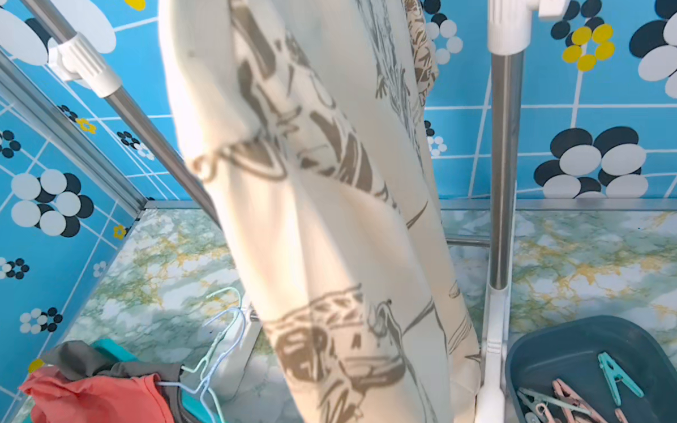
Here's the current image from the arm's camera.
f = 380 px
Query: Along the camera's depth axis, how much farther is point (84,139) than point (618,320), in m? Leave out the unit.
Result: 0.447
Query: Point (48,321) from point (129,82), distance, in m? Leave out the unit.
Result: 0.496
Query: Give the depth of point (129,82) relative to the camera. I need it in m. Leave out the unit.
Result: 0.694
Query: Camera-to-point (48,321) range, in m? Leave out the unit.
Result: 0.805
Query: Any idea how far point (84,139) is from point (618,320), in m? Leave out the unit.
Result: 0.988
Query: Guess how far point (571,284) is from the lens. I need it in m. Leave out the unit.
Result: 0.507
